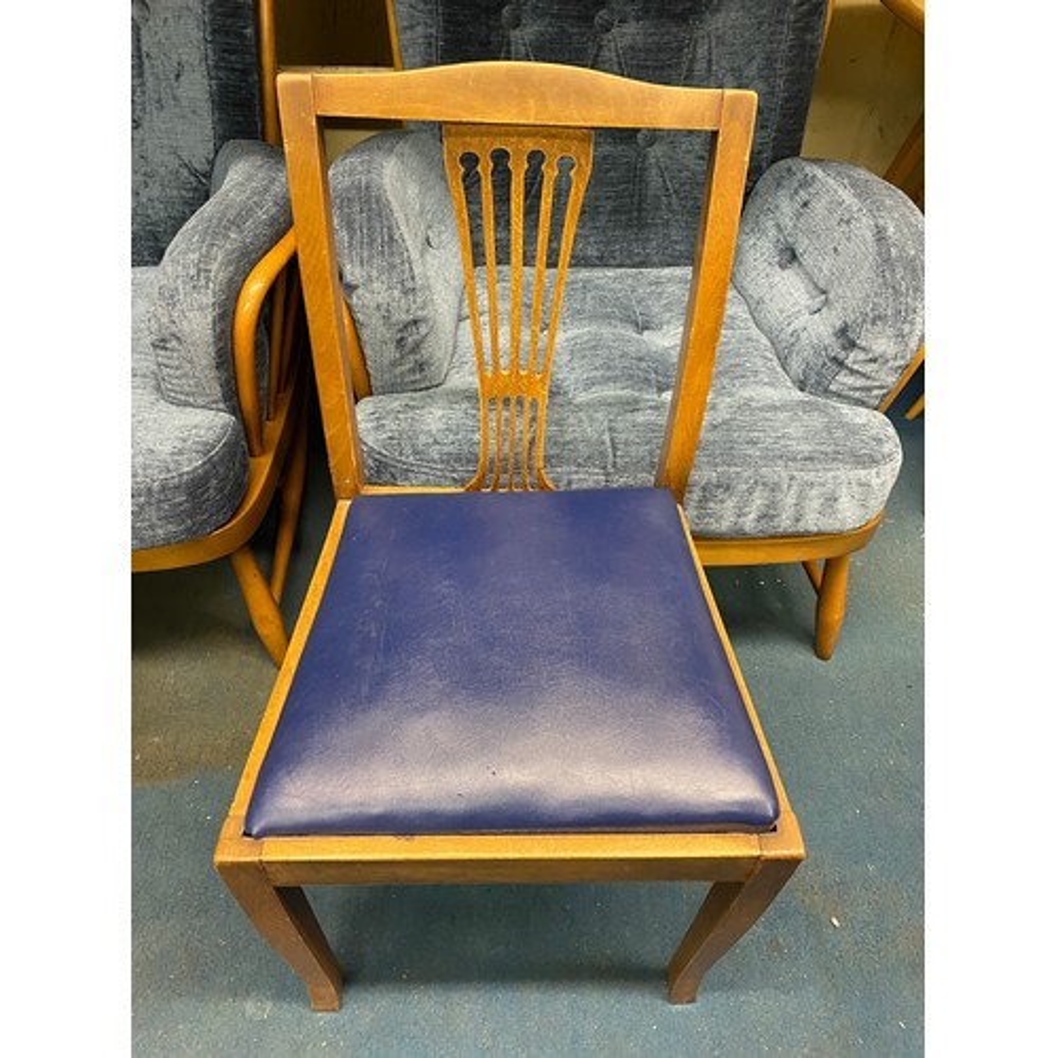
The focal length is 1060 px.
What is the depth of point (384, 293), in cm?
109.1
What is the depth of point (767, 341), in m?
1.311
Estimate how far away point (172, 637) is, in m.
1.373
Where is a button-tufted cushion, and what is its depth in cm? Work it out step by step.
Pixel: (629, 409)
Endpoints: (362, 400), (900, 451)
Span in the image = √((900 − 362)² + (451 − 400)²) = 540 px
True span ≈ 58.0 cm
Depth = focal length × true span / span in the image = 1060 × 58.0 / 540 = 113.9 cm
